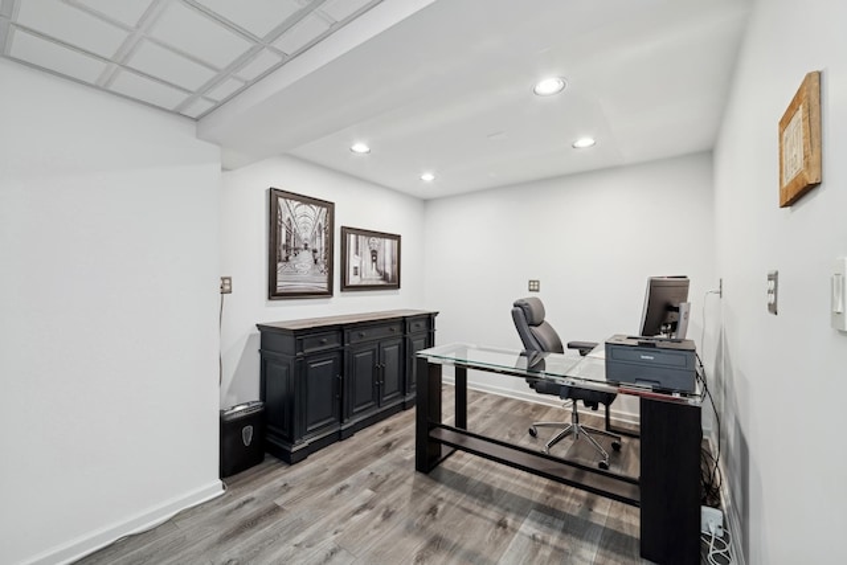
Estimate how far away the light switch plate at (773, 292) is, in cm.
119.6
